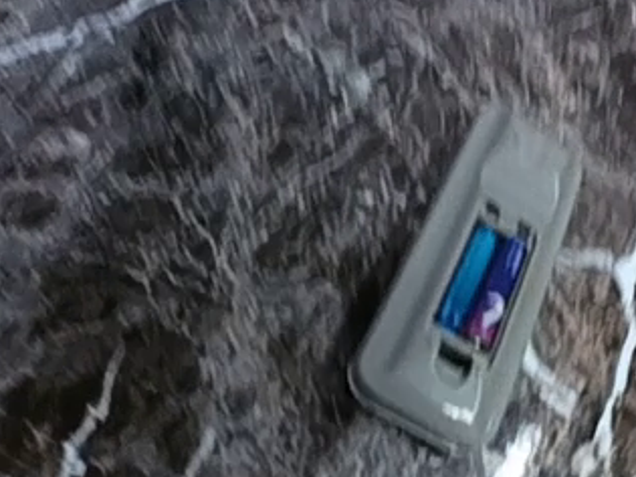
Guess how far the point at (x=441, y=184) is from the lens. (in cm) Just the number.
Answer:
26
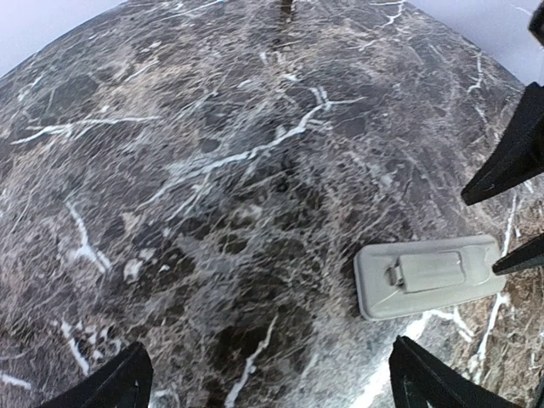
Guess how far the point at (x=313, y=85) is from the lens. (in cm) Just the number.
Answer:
27
